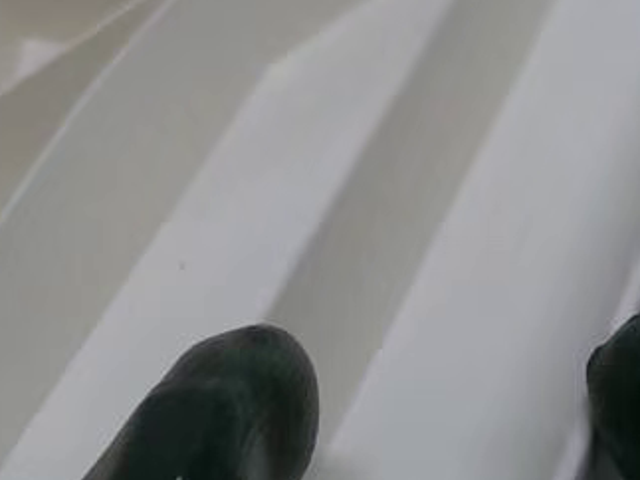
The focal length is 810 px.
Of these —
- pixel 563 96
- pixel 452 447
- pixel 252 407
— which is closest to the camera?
pixel 252 407

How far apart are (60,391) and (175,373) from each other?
8.4 centimetres

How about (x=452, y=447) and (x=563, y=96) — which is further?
(x=563, y=96)

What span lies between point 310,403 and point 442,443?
0.029 metres

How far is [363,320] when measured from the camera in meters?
0.140

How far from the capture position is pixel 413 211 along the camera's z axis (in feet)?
0.482

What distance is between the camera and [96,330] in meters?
0.163

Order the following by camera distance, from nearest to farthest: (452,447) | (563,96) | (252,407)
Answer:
(252,407) < (452,447) < (563,96)

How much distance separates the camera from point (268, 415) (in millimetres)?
81

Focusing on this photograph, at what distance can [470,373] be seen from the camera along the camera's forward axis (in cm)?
12.3

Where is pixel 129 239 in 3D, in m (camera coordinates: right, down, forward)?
(-0.040, 0.000, 0.174)

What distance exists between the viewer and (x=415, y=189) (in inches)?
5.87

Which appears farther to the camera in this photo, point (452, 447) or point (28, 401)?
point (28, 401)

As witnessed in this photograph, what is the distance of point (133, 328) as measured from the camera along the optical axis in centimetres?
16.1

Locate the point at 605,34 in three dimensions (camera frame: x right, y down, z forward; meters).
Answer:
(0.052, -0.037, 0.147)

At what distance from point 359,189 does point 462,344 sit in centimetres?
3.8

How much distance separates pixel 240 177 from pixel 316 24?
40 mm

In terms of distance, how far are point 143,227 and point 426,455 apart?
0.085m

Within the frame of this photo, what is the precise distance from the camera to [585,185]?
0.433 feet

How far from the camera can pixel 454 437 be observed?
11.6 centimetres

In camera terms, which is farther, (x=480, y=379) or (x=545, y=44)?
(x=545, y=44)

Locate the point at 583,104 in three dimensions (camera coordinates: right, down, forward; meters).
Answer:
(0.047, -0.024, 0.143)

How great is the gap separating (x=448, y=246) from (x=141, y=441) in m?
0.083
